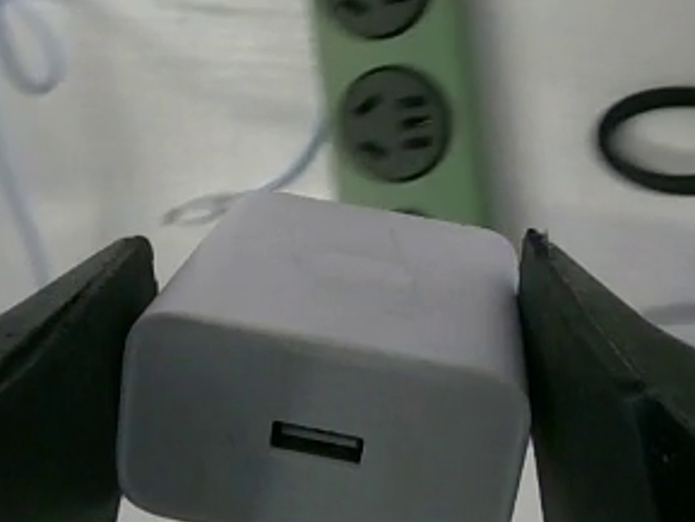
**Checking: how far is the spot at (x=210, y=340) from my camera right now? Reply in plain English.**
The depth of the spot at (x=210, y=340) is 12.0 centimetres.

**Depth reading at the spot at (x=6, y=241)? Reply in plain English.**
The camera's distance to the spot at (x=6, y=241) comes out to 37.5 centimetres.

**Can you tell how far the spot at (x=73, y=506) is from the camera? Reply in plain English.**
The spot at (x=73, y=506) is at a depth of 11.7 centimetres.

**distance camera the spot at (x=378, y=309)
Reply in plain English.**
The spot at (x=378, y=309) lies at roughly 12.9 centimetres from the camera.

**Find the difference in distance from the camera, the spot at (x=686, y=200) versus the spot at (x=222, y=378). Reply in plain English.**
The depth gap between the spot at (x=222, y=378) and the farther spot at (x=686, y=200) is 17.8 centimetres.

